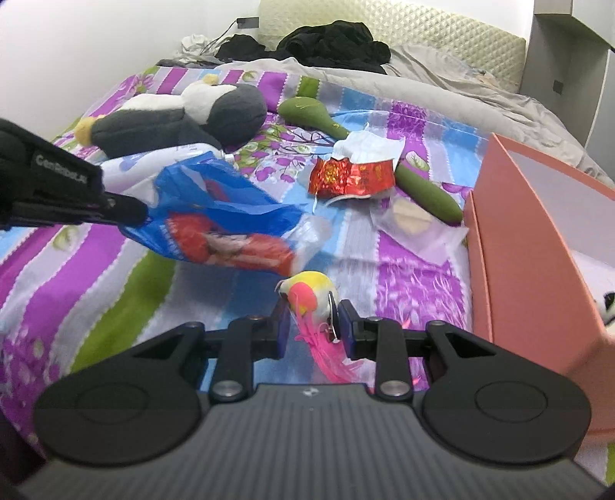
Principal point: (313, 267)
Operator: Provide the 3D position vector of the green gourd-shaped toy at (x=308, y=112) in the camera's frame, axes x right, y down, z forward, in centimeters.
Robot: [-0.8, -24.7, 52.3]
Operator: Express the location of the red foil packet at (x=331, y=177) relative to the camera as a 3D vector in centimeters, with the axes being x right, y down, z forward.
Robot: [2.3, -7.2, 33.5]
